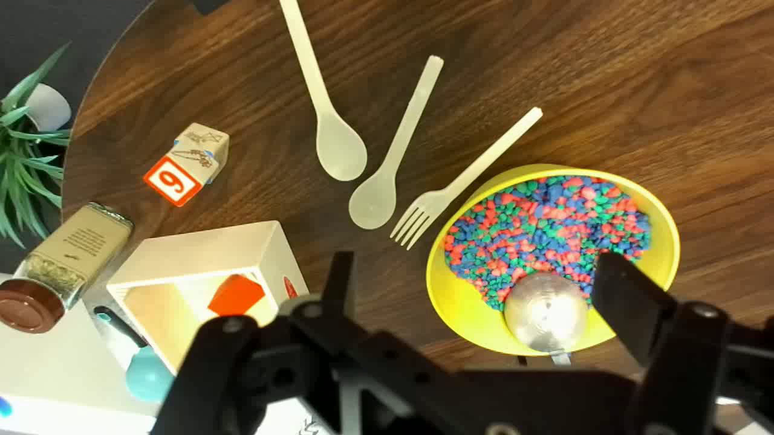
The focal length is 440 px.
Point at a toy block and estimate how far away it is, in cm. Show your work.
Location: (199, 151)
Opposite edges: (163, 196), (218, 131)
Apparent span = √((218 - 163)² + (196 - 131)²) = 85 px
True span ≈ 6.5 cm
Distance = focal length · true span / apparent span = 440 · 6.5 / 85 = 33.6 cm
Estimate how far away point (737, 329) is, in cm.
11.3
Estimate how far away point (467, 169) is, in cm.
34.6
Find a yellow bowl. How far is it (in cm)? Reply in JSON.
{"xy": [459, 302], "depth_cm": 37.1}
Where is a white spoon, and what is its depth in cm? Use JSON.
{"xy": [320, 96], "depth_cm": 31.8}
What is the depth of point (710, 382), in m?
0.08
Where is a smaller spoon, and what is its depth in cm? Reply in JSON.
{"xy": [394, 154], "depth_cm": 33.5}
